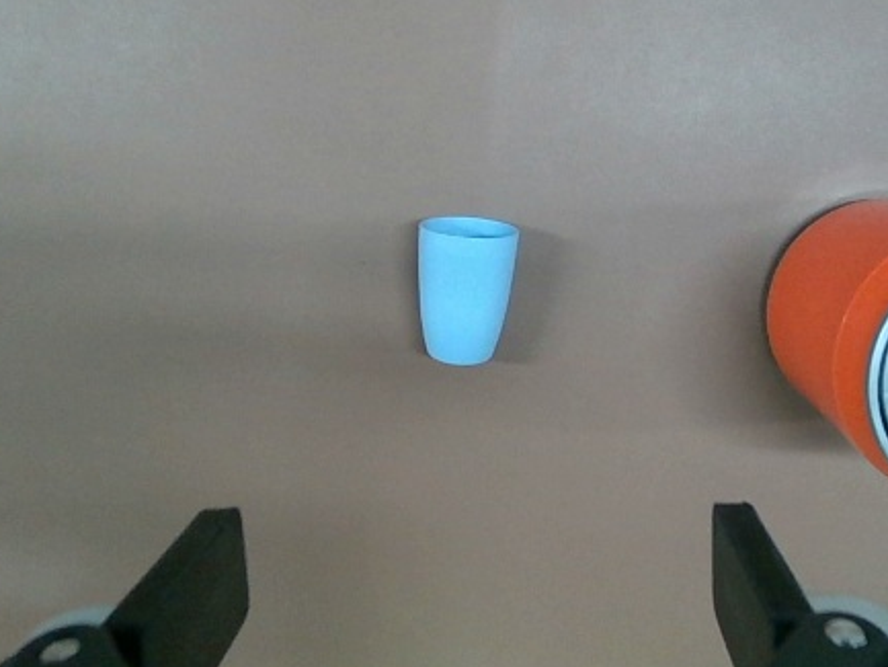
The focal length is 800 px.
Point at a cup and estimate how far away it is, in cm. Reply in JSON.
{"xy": [466, 251], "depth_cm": 58.9}
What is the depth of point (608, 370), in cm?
67.0
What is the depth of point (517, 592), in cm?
69.7
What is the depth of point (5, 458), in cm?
70.5
